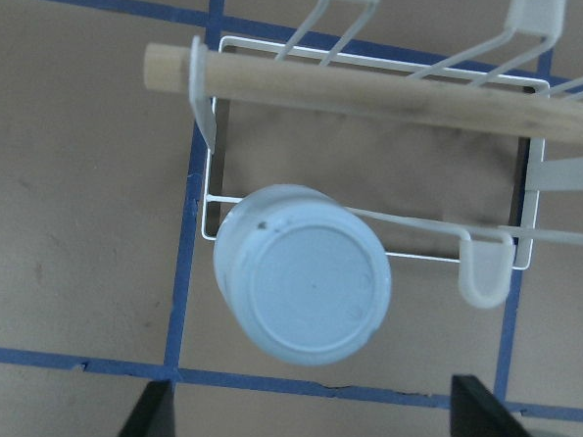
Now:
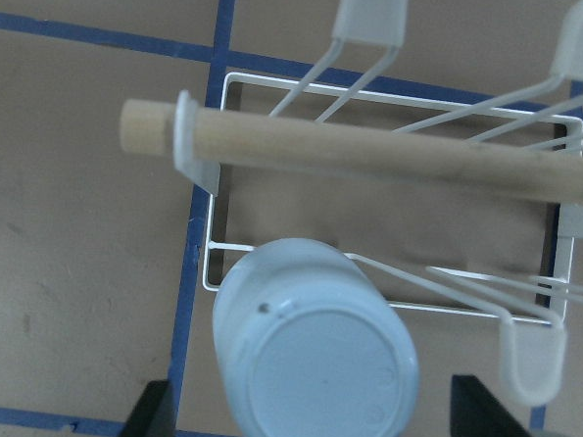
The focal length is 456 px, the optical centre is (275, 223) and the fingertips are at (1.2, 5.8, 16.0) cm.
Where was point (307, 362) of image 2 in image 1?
[299, 269]
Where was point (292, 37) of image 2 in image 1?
[282, 3]
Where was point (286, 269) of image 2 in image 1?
[280, 200]
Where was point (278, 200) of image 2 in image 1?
[270, 156]
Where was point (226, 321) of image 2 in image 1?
[229, 244]
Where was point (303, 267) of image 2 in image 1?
[294, 197]
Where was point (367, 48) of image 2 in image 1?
[351, 10]
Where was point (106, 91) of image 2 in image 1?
[107, 52]
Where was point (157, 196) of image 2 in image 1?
[157, 153]
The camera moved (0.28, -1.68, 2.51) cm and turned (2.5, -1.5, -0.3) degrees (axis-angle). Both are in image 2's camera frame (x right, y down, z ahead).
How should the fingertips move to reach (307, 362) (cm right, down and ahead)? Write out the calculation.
Same point in image 1: (299, 269)
Lens distortion: small
Corrected for the turn = (299, 269) rotated by (-2.5, 1.5, 0.3) degrees = (311, 289)
Parallax in y = 289 - 362 = -73 px
Pixels from centre = 289 - 223 = 66 px
Depth = (focal length * move down - pixels from centre * move ahead) / parallax = (456 * (-1.68) - 66 * 2.51) / (-73) = (-766.08 - 165.66) / (-73) = -931.74 / (-73) = 12.8 cm
Right of the camera = (x - centre x) * depth / focal length = (307 - 275) * 12.8 / 456 = 0.9 cm
Down from the camera = (y - centre y) * depth / focal length = (362 - 223) * 12.8 / 456 = 3.9 cm
From the fingertips = (right, down, depth) - fingertips = (0.9, 3.9, 12.8) - (1.2, 5.8, 16.0) = (-0.3, -1.9, -3.2) cm
Between the fingers? no
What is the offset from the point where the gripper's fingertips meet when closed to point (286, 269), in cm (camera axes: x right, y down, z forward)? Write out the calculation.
Same point in image 1: (280, 200)
Lens distortion: small
Corrected for the turn = (280, 200) rotated by (-2.5, 1.5, 0.3) degrees = (292, 220)
Parallax in y = 220 - 269 = -49 px
Pixels from centre = 220 - 223 = -3 px
Depth = (focal length * move down - pixels from centre * move ahead) / parallax = (456 * (-1.68) - (-3) * 2.51) / (-49) = (-766.08 - (-7.53)) / (-49) = -758.55 / (-49) = 15.5 cm
Right of the camera = (x - centre x) * depth / focal length = (286 - 275) * 15.5 / 456 = 0.4 cm
Down from the camera = (y - centre y) * depth / focal length = (269 - 223) * 15.5 / 456 = 1.6 cm
From the fingertips = (right, down, depth) - fingertips = (0.4, 1.6, 15.5) - (1.2, 5.8, 16.0) = (-0.8, -4.2, -0.5) cm
Between the fingers? no
